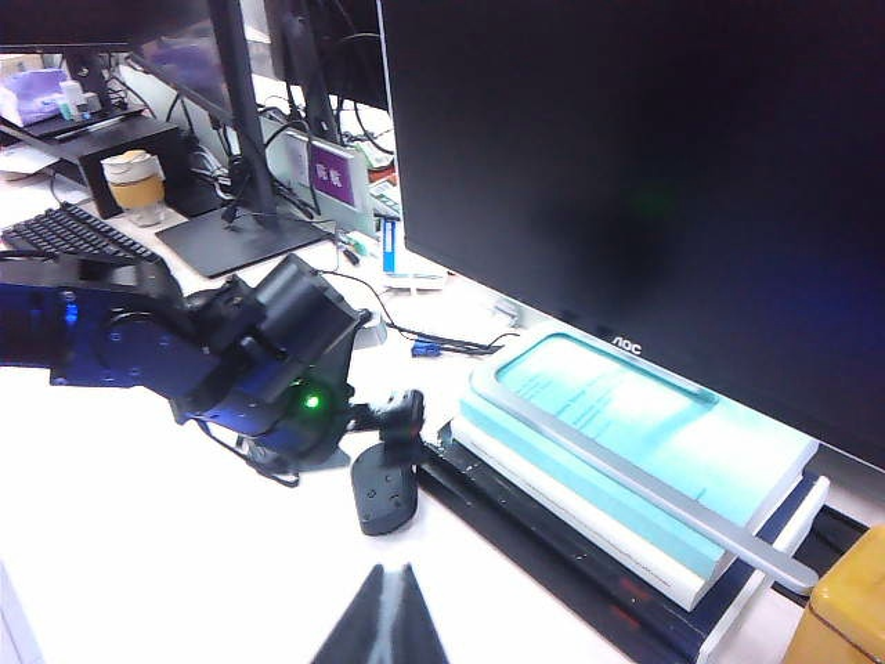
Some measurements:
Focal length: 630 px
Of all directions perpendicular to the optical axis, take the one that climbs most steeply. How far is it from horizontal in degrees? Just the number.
54
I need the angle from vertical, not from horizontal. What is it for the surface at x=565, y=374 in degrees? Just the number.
89
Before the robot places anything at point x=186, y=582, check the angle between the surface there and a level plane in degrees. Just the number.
0
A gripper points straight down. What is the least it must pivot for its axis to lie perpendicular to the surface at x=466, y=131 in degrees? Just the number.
89
